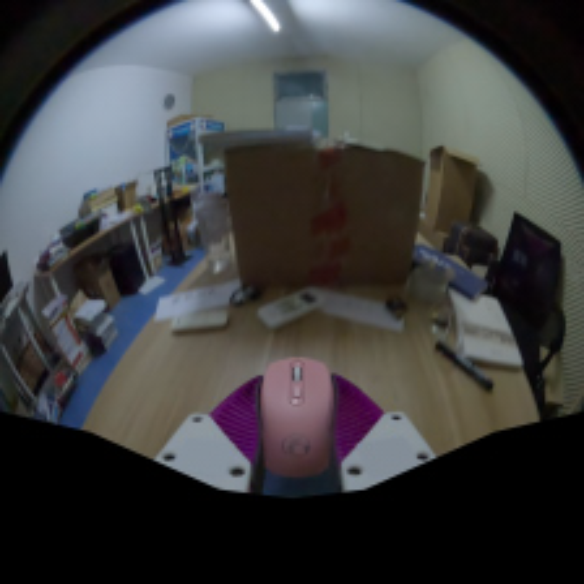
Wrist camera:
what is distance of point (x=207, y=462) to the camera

61 millimetres

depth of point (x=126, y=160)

1915 millimetres

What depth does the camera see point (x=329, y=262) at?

495 millimetres

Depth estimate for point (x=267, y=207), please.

426 millimetres

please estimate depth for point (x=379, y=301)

474 millimetres

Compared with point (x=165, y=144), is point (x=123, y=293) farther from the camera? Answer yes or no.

No

